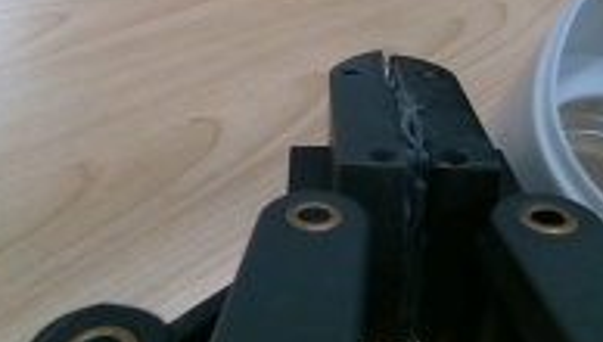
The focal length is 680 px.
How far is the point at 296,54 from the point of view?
24.5 cm

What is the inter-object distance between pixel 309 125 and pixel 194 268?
67 mm

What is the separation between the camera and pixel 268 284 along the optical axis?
65 millimetres

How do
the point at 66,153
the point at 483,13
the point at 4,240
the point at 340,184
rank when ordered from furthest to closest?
the point at 483,13 > the point at 66,153 > the point at 4,240 > the point at 340,184

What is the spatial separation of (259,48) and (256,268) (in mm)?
183

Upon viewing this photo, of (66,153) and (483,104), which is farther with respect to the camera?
(483,104)

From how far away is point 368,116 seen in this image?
9.3 centimetres

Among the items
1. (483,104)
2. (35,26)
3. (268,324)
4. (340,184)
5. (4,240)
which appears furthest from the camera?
(483,104)

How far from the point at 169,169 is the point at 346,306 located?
5.54 inches

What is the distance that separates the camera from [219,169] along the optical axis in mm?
201

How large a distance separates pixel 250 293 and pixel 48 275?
11.7cm

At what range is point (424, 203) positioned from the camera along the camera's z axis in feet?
0.279

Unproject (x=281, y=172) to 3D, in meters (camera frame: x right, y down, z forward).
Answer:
(-0.006, 0.000, 0.206)

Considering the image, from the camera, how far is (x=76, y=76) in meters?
0.209

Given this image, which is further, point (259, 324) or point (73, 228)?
point (73, 228)

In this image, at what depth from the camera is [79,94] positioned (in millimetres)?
204

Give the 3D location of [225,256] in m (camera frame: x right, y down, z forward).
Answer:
(-0.020, 0.022, 0.183)

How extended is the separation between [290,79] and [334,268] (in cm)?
17.4

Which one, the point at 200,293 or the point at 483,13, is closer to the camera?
the point at 200,293

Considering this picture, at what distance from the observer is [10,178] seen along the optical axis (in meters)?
0.180

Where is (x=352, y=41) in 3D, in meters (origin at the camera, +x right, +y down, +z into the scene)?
(0.020, -0.050, 0.259)

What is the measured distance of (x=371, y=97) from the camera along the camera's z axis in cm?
9.9

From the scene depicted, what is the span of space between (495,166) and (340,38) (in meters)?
0.184
